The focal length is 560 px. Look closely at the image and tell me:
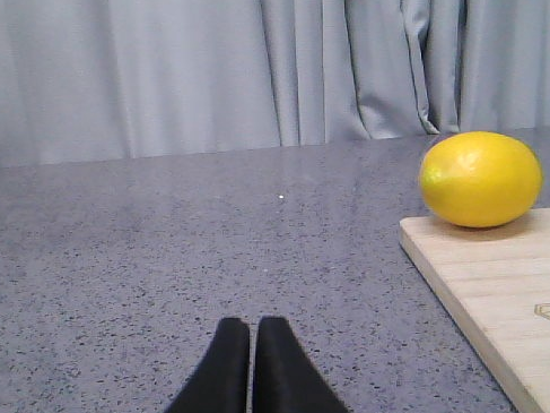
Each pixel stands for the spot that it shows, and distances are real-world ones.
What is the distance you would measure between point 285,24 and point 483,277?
1.513 feet

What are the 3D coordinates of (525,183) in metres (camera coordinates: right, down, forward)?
(0.157, -0.014, 0.357)

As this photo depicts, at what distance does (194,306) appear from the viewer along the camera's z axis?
34.8 cm

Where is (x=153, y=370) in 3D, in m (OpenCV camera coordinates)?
(-0.063, 0.084, 0.287)

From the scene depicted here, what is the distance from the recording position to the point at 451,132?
73.4 centimetres

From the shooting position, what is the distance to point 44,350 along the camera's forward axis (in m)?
0.310

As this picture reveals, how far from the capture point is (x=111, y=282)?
0.386m

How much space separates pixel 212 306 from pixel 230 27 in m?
0.428

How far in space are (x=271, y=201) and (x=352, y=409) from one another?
288 mm

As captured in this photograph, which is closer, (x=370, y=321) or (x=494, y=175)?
(x=370, y=321)

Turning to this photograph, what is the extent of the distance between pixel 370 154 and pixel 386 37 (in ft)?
0.474

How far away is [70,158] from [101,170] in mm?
71

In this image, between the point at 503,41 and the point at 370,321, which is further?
the point at 503,41

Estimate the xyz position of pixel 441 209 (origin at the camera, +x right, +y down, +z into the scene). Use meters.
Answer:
(0.108, 0.002, 0.369)

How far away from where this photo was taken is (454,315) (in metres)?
0.310

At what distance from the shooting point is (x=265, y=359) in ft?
0.315

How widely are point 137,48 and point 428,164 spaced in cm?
45.3

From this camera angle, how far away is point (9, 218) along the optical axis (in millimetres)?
521

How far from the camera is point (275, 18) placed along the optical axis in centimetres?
69.0

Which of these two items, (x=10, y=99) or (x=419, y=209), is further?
(x=10, y=99)

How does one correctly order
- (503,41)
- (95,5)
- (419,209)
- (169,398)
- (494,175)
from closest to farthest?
(169,398)
(494,175)
(419,209)
(95,5)
(503,41)

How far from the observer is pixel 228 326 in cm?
10.7

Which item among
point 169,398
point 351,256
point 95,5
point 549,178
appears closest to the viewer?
point 169,398
